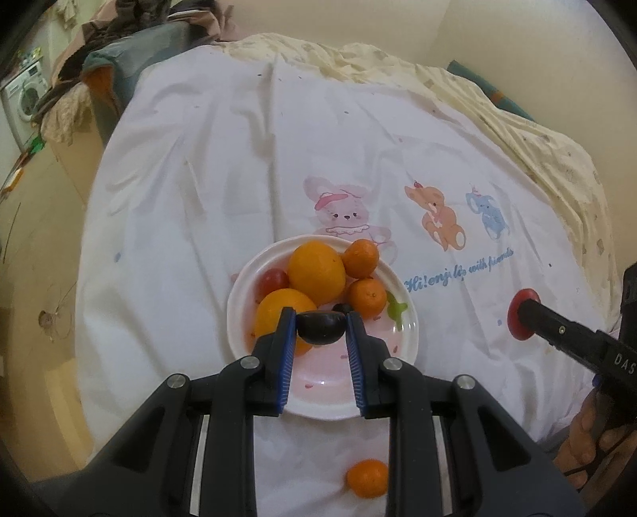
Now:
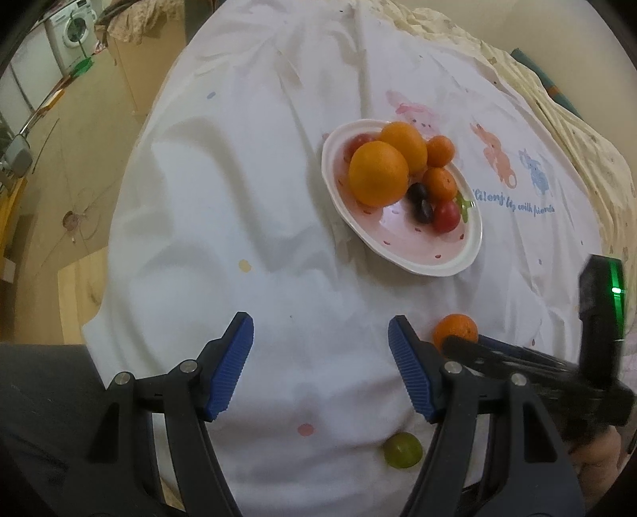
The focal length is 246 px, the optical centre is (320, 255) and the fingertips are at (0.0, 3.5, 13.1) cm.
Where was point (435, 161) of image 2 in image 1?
[357, 273]
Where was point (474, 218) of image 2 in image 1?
[410, 319]
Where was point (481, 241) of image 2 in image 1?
[418, 343]
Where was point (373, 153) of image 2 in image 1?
[275, 310]
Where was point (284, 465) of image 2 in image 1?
out of view
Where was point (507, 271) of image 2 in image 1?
[457, 352]
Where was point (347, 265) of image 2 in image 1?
[273, 419]
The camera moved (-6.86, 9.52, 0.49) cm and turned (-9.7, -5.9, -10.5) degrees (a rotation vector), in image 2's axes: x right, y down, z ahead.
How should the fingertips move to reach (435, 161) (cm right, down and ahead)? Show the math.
Match in image 1: (357, 273)
Lens distortion: too large to triangulate
Estimated depth ~ 24.9 cm
Right of the camera ~ 13.4 cm
Down from the camera ~ -11.0 cm
From the fingertips = (right, down, depth) - fingertips = (13.4, -11.0, 24.9) - (0.0, 3.5, 13.1) = (13.4, -14.5, 11.8) cm
Would the fingertips close on that exact spot? no
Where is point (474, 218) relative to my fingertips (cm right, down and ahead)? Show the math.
Match in image 1: (410, 319)
Lens distortion: too large to triangulate
Estimated depth ~ 24.7 cm
Right of the camera ~ 18.2 cm
Down from the camera ~ -4.3 cm
From the fingertips = (right, down, depth) - fingertips = (18.2, -4.3, 24.7) - (0.0, 3.5, 13.1) = (18.2, -7.8, 11.6) cm
Would the fingertips close on that exact spot? no
